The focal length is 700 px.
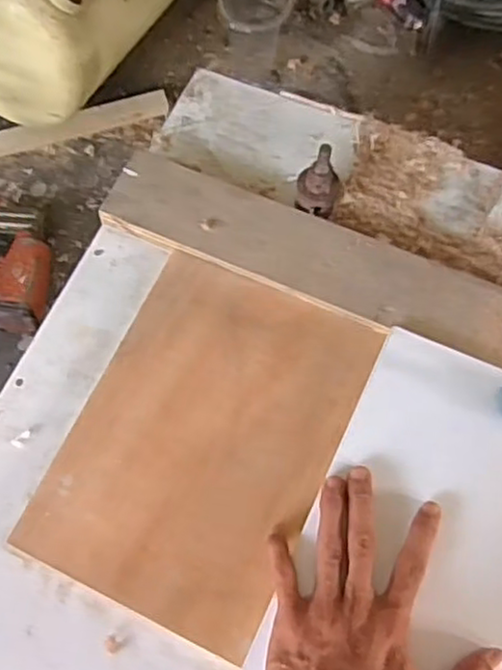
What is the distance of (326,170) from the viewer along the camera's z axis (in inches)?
22.64

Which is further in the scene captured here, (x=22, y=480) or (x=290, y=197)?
(x=290, y=197)

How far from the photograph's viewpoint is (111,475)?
1.697ft

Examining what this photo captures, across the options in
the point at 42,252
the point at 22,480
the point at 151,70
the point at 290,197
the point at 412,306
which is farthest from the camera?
the point at 151,70

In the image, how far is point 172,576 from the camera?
1.617ft

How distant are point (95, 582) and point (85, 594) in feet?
0.036

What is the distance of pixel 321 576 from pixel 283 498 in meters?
0.070

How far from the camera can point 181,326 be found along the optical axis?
56.6 centimetres

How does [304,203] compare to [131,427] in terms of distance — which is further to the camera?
[304,203]

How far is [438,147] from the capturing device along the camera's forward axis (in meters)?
0.657

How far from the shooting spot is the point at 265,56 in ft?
3.169

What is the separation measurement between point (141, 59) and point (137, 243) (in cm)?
47.3

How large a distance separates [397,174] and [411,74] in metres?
0.416

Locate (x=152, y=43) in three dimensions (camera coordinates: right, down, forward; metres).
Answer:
(-0.139, -0.396, 0.976)

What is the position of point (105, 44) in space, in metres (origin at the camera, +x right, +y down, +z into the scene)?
(-0.167, -0.324, 0.795)

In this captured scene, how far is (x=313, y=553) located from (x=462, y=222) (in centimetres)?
31.6

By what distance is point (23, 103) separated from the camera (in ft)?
2.623

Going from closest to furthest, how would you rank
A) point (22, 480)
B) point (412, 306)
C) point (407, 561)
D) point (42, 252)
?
point (407, 561)
point (22, 480)
point (412, 306)
point (42, 252)

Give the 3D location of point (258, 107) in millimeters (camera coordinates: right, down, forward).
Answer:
(4, -212, 676)

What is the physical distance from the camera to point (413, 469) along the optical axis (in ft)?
1.663

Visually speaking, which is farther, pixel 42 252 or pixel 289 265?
pixel 42 252

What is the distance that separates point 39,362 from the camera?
1.852 feet

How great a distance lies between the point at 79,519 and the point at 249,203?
29.5cm
